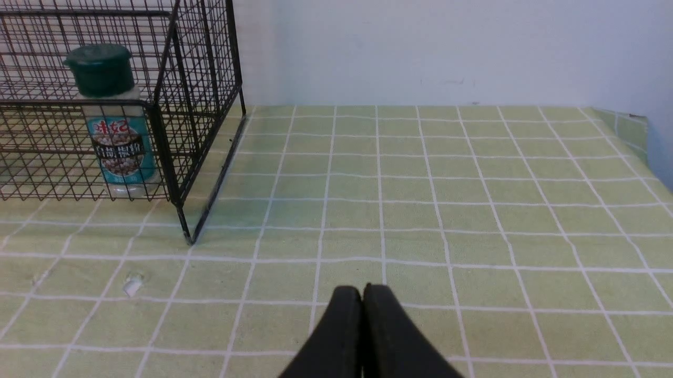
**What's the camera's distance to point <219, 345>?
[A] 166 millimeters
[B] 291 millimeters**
B

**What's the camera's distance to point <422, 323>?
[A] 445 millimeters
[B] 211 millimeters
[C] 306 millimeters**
C

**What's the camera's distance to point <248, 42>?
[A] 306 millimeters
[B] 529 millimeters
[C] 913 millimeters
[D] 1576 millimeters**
B

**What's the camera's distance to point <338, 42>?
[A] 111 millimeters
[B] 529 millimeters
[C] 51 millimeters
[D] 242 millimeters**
B

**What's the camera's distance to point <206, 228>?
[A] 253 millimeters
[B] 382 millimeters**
B

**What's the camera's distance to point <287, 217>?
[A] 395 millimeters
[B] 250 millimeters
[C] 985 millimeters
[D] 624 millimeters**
A

